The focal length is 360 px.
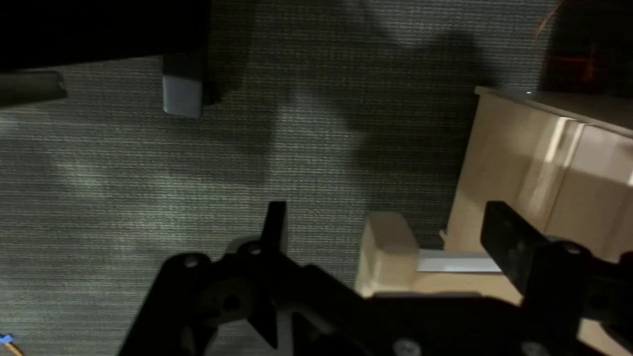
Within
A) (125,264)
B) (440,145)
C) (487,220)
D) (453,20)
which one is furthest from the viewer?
(125,264)

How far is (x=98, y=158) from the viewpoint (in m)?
0.87

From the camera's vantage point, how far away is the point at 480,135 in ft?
2.51

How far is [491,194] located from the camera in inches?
27.37

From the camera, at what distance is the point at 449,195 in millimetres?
942

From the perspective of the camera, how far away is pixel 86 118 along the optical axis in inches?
32.95

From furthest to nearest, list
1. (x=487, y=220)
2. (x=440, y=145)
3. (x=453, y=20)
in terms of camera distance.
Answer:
(x=440, y=145) → (x=453, y=20) → (x=487, y=220)

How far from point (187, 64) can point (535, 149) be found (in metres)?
0.64

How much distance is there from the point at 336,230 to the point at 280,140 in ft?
0.94

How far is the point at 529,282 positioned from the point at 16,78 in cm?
26.2

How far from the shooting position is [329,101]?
843 mm

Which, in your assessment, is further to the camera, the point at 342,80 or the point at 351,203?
the point at 351,203

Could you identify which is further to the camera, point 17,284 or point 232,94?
point 17,284

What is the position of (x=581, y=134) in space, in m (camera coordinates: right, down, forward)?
(0.350, -0.059, 0.483)

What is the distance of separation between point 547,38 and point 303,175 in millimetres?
635

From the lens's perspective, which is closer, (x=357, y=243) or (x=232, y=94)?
(x=232, y=94)

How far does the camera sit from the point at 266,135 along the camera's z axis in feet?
2.84

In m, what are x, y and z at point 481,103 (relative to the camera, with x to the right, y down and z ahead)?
(0.348, -0.161, 0.775)

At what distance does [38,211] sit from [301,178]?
26.20 inches

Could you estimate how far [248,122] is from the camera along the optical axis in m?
0.85

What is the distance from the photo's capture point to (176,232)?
95.0cm

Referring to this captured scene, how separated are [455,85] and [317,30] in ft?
1.12

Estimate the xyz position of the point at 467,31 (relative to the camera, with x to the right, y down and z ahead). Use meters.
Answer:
(0.327, -0.325, 0.799)
